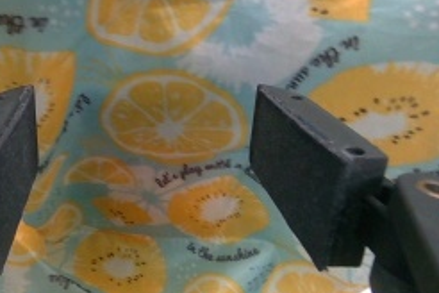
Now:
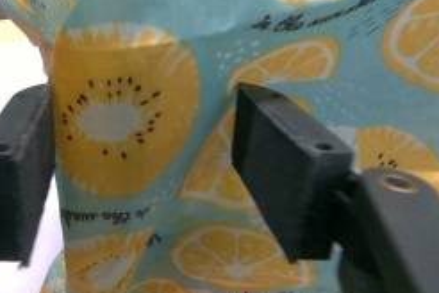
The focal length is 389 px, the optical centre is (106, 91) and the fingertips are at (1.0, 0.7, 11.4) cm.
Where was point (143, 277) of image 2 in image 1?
[80, 156]
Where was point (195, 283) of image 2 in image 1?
[133, 157]
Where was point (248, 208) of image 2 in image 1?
[172, 48]
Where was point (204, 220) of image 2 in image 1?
[130, 71]
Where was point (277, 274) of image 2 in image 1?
[208, 127]
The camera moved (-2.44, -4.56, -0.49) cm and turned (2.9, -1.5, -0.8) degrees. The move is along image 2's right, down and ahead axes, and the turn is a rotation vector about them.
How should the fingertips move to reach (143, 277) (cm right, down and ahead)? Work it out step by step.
Match in image 1: (80, 156)
Lens distortion: small
Corrected for the turn = (80, 156) rotated by (-2.9, 1.5, 0.8) degrees = (89, 176)
Parallax in y = 176 - 277 = -101 px
Pixels from centre = 176 - 91 = 85 px
Depth = (focal length · move down - pixels from centre · move ahead) / parallax = (389 · (-4.56) - 85 · (-0.49)) / (-101) = (-1773.84 - (-41.65)) / (-101) = -1732.19 / (-101) = 17.2 cm
Right of the camera = (x - centre x) · depth / focal length = (143 - 106) · 17.2 / 389 = 1.6 cm
Down from the camera = (y - centre y) · depth / focal length = (277 - 91) · 17.2 / 389 = 8.2 cm
From the fingertips = (right, down, depth) - fingertips = (1.6, 8.2, 17.2) - (1.0, 0.7, 11.4) = (0.6, 7.5, 5.8) cm
If I closed now, would that point be between the fingertips? no
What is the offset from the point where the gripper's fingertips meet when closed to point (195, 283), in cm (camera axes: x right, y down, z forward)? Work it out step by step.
Match in image 1: (133, 157)
Lens distortion: small
Corrected for the turn = (133, 157) rotated by (-2.9, 1.5, 0.8) degrees = (143, 178)
Parallax in y = 178 - 283 = -105 px
Pixels from centre = 178 - 91 = 87 px
Depth = (focal length · move down - pixels from centre · move ahead) / parallax = (389 · (-4.56) - 87 · (-0.49)) / (-105) = (-1773.84 - (-42.63)) / (-105) = -1731.21 / (-105) = 16.5 cm
Right of the camera = (x - centre x) · depth / focal length = (195 - 106) · 16.5 / 389 = 3.8 cm
Down from the camera = (y - centre y) · depth / focal length = (283 - 91) · 16.5 / 389 = 8.1 cm
From the fingertips = (right, down, depth) - fingertips = (3.8, 8.1, 16.5) - (1.0, 0.7, 11.4) = (2.8, 7.4, 5.1) cm
If I closed now, would that point be between the fingertips? no
